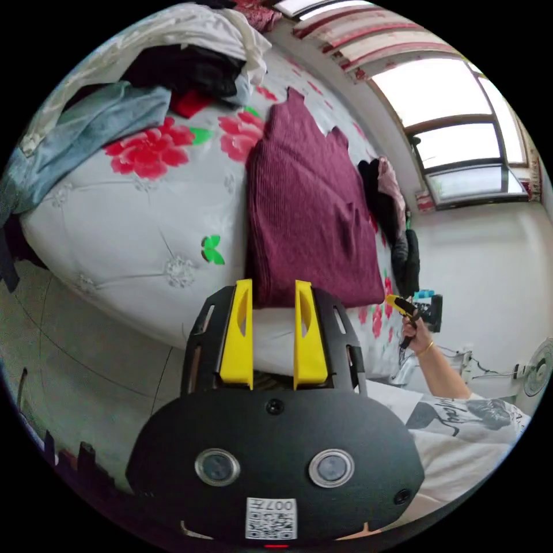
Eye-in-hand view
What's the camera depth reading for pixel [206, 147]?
Roughly 0.174 m.
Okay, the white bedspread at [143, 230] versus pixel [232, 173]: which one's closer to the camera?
The white bedspread at [143, 230].
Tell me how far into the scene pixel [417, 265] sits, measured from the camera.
Roughly 0.692 m.
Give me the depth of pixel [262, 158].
Roughly 0.211 m.
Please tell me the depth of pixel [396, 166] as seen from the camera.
Roughly 1.183 m.
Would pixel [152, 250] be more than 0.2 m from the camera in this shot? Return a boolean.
False
